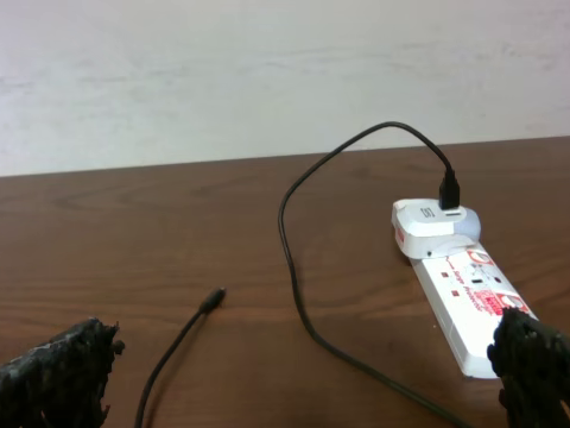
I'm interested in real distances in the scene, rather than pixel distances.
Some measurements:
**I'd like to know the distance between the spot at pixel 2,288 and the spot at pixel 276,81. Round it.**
roughly 42 centimetres

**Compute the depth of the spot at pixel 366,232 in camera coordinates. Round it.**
roughly 42 centimetres

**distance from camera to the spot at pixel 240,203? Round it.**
roughly 50 centimetres

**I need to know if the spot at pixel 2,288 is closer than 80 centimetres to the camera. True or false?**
true

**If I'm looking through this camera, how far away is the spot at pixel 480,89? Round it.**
roughly 57 centimetres

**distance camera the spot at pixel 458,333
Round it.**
roughly 27 centimetres

